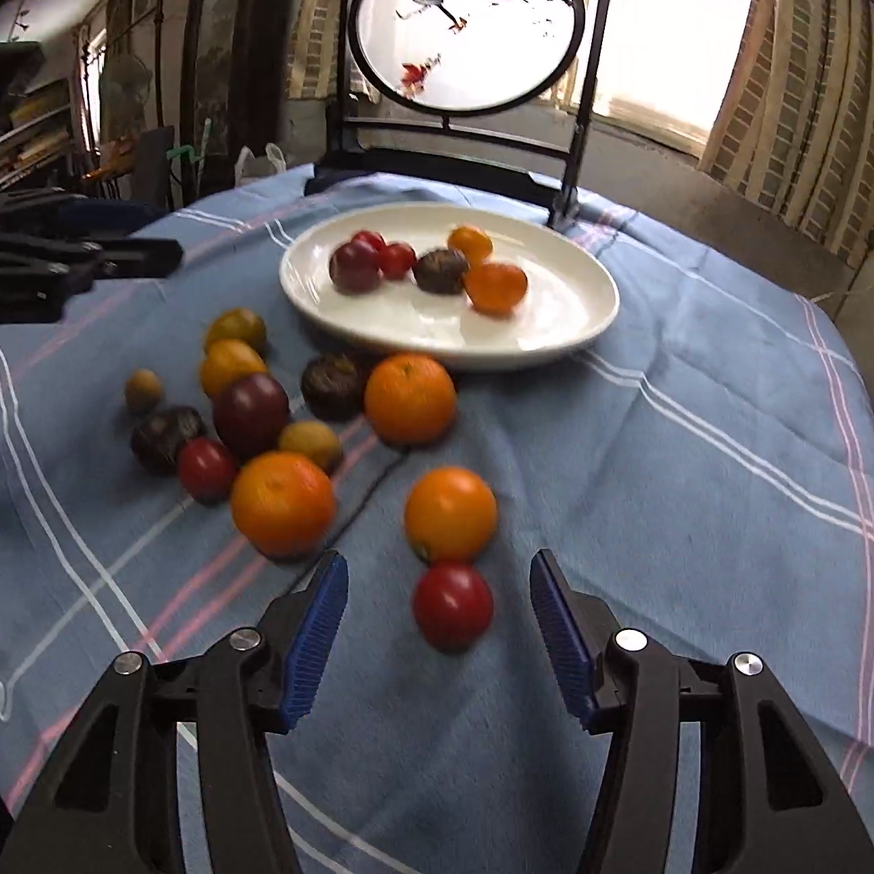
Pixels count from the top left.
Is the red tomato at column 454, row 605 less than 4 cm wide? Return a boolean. true
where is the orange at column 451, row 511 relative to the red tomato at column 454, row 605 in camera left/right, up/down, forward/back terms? left by 0.1 cm, up by 3.0 cm, forward by 2.0 cm
